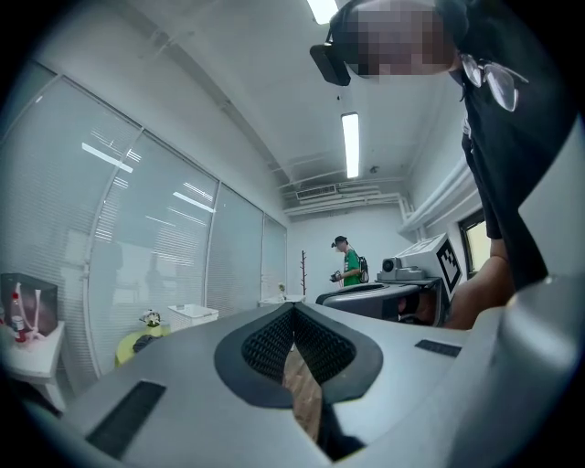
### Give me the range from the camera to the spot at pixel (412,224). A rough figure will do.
I'd estimate 208 centimeters.

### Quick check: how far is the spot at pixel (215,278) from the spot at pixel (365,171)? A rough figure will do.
Best guess: 335 centimeters.

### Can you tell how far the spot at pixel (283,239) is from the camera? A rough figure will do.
Maybe 316 centimeters.

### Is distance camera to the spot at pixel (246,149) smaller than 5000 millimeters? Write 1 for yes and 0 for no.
1

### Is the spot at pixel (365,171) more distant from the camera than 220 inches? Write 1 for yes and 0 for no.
0

